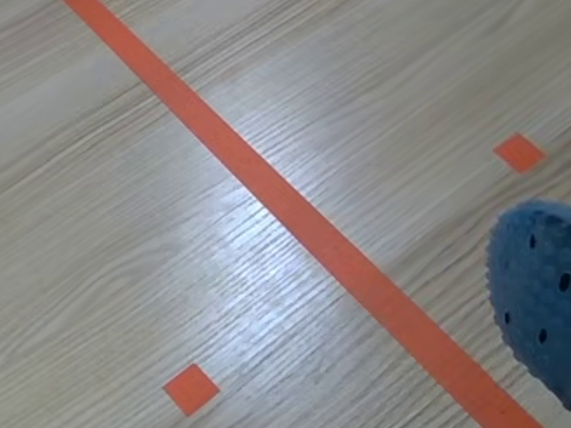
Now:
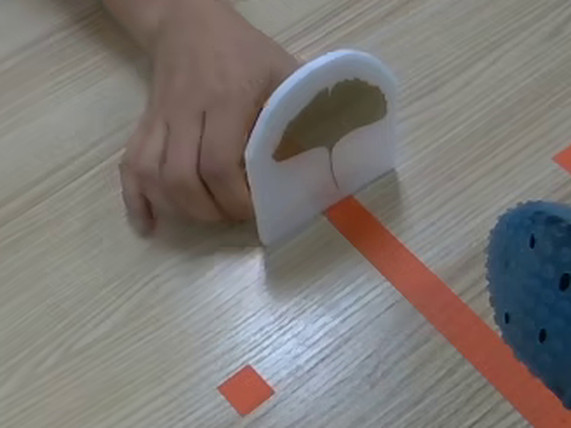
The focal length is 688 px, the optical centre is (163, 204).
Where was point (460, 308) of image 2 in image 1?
[403, 302]
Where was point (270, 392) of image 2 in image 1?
[215, 390]
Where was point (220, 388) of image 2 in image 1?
[165, 388]
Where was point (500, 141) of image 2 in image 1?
[442, 135]
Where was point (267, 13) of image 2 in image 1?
[214, 8]
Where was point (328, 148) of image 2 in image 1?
moved
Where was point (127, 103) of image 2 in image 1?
[74, 101]
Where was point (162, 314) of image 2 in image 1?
[108, 314]
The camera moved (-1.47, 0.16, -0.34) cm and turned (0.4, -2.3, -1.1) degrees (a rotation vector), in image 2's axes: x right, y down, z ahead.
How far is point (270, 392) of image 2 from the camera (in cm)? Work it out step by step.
Match in image 1: (215, 390)
Lens distortion: small
Without the rotation = (215, 390) rotated by (-0.4, 2.3, 1.1) degrees = (239, 397)
Parallax in x = 239 - 270 = -31 px
Pixels from centre = 239 - 163 = 76 px
Depth = (focal length × move right - pixels from centre × move ahead) / parallax = (688 × (-1.47) - 76 × (-0.34)) / (-31) = (-1011.36 - (-25.84)) / (-31) = -985.52 / (-31) = 31.8 cm
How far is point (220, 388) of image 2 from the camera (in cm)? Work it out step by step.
Match in image 1: (165, 388)
Lens distortion: small
Without the rotation = (165, 388) rotated by (-0.4, 2.3, 1.1) degrees = (189, 394)
Parallax in x = 189 - 220 = -31 px
Pixels from centre = 189 - 163 = 26 px
Depth = (focal length × move right - pixels from centre × move ahead) / parallax = (688 × (-1.47) - 26 × (-0.34)) / (-31) = (-1011.36 - (-8.84)) / (-31) = -1002.52 / (-31) = 32.3 cm
